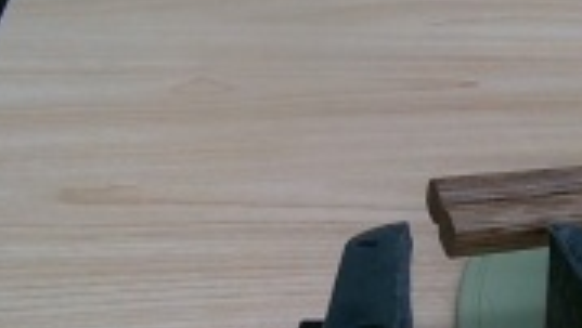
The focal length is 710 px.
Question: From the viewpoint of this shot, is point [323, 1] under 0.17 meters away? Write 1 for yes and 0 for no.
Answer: 0

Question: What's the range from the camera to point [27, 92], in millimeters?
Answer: 256

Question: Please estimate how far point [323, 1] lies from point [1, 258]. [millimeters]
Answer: 177

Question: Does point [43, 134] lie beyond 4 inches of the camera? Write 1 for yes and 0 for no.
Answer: 1

